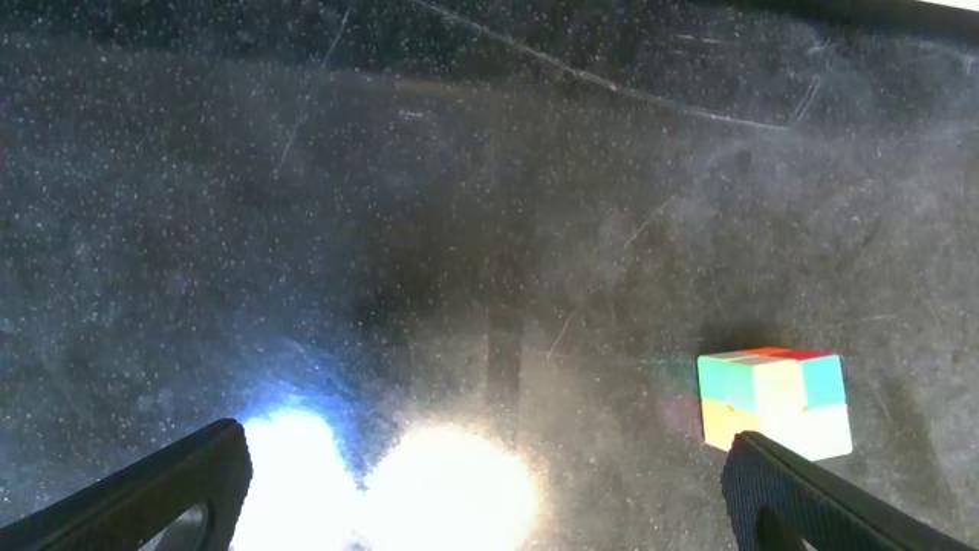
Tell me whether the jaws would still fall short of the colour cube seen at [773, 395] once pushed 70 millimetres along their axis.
yes
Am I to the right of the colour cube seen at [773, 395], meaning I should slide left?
no
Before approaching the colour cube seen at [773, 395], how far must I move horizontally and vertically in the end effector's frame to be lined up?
right by 139 millimetres, down by 93 millimetres
